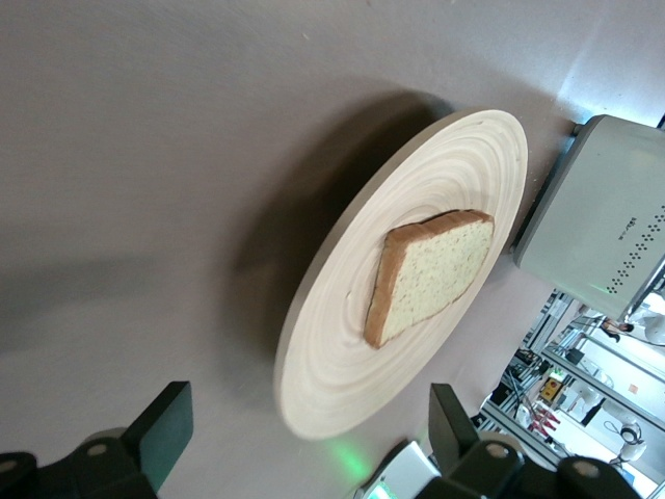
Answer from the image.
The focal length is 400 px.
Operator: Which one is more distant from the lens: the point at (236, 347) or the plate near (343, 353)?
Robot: the plate near (343, 353)
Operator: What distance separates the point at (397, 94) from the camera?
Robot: roughly 25.1 centimetres
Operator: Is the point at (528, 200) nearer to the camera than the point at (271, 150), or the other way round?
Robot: the point at (271, 150)
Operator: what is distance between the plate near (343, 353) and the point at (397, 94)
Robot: roughly 19.4 centimetres
